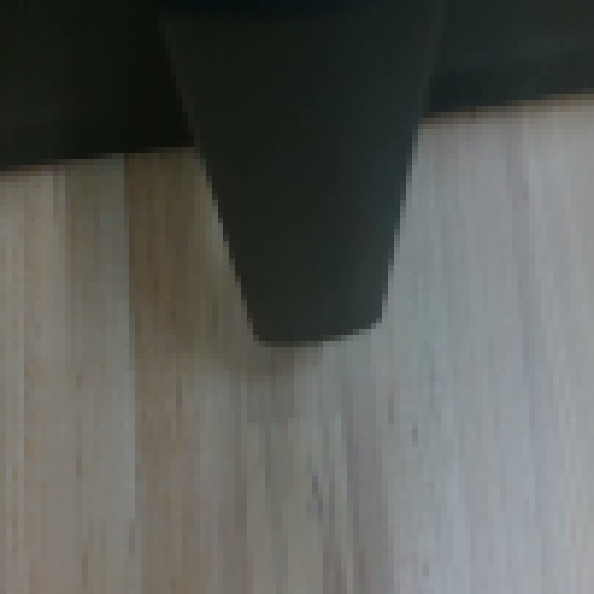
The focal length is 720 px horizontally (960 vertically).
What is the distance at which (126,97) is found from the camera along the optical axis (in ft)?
0.68

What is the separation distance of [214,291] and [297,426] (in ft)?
0.14

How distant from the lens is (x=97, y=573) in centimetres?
22.2

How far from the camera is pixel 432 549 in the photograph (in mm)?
220

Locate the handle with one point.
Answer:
[302,155]

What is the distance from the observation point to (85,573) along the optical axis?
223 mm

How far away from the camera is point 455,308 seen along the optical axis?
0.760 feet

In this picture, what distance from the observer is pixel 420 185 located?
0.782 feet

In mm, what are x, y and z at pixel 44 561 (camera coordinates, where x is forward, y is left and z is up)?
(224, 76, -60)

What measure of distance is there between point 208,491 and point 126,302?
0.05 metres

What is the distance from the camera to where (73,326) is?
0.769 feet

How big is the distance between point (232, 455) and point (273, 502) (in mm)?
17

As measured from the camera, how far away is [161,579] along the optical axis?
0.22 meters

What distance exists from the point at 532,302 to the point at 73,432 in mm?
148

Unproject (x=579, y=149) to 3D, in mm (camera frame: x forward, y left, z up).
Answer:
(239, -93, 36)
